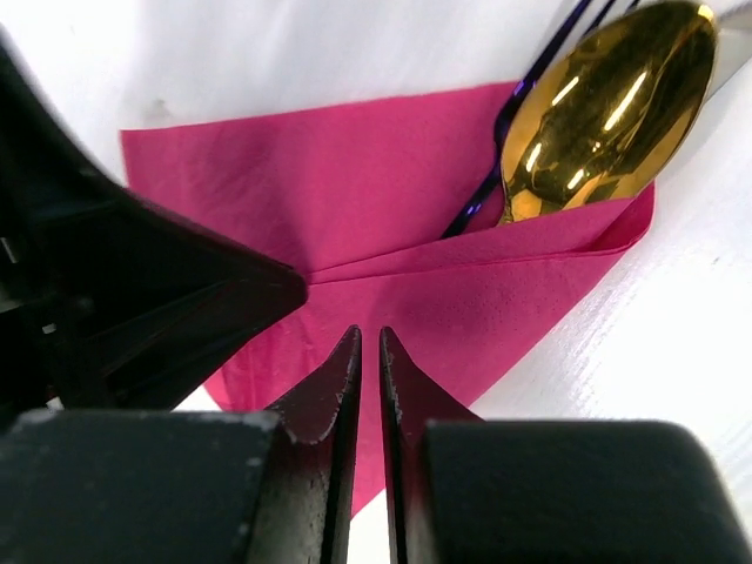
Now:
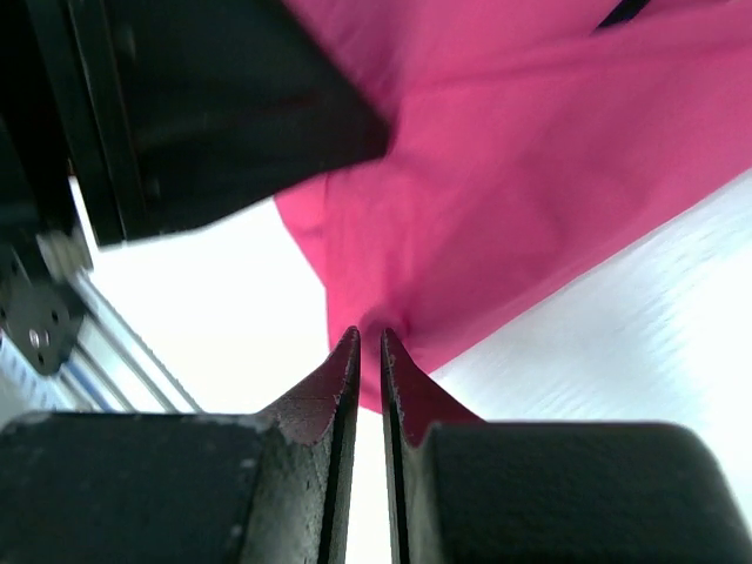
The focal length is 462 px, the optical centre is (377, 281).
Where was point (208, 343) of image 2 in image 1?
hidden
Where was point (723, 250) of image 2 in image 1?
[550, 390]
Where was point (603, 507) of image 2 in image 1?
on the gripper
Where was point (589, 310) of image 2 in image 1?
hidden
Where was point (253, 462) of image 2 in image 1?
on the gripper
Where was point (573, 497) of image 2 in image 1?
on the gripper
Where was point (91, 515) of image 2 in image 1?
on the gripper
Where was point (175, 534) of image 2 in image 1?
on the gripper
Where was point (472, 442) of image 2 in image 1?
on the gripper
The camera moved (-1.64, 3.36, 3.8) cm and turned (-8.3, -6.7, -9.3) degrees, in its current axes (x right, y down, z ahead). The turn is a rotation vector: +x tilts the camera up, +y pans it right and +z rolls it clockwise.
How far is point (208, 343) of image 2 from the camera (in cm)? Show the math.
Match in image 1: hidden, so can't triangulate
Estimated depth ~ 22.1 cm
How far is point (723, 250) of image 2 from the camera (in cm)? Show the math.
Match in image 1: (550, 390)
Lens distortion: small
With the camera's turn undone = (550, 390) rotated by (8.3, 6.7, 9.3) degrees = (593, 356)
Disparity in x = 593 - 723 = -130 px
Pixels from centre = 593 - 377 = 216 px
Depth = (focal length * move right - pixels from centre * move ahead) / disparity = (462 * (-1.64) - 216 * 3.8) / (-130) = (-757.68 - 820.8) / (-130) = -1578.48 / (-130) = 12.1 cm
